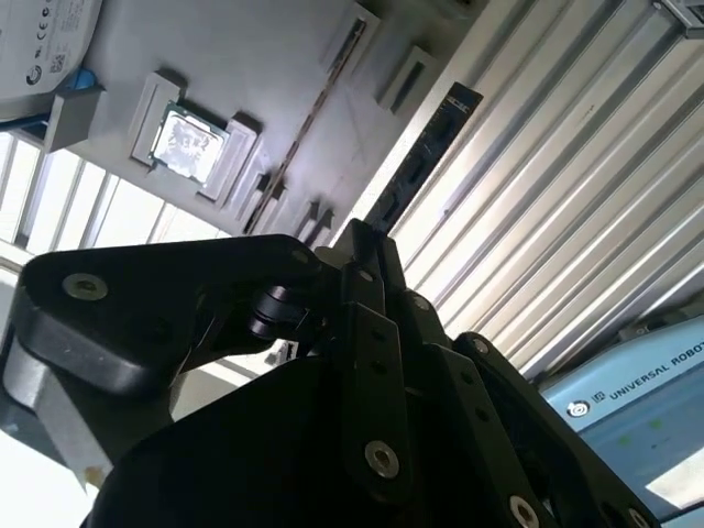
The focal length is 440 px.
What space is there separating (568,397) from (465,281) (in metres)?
0.123

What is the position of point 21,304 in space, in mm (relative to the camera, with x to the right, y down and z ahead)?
(-51, 6, 66)

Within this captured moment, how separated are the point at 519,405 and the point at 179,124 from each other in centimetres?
22.8

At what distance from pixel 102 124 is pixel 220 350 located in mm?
217

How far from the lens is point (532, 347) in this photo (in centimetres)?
34.5

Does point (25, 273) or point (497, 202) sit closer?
point (25, 273)

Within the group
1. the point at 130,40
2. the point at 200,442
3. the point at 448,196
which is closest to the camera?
the point at 200,442

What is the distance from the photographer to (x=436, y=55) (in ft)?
0.786

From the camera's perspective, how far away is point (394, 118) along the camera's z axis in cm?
25.4

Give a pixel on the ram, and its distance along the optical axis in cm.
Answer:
(436, 147), 13.9 cm

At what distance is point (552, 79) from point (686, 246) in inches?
6.32

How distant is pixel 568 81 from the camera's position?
0.251m

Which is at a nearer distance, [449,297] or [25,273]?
[25,273]

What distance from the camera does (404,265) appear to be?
1.015ft

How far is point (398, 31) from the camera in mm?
232

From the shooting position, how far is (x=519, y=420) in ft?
0.313

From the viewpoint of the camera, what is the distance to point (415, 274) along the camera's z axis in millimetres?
313

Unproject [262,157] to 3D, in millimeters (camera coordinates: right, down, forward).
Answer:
(-54, -64, 264)
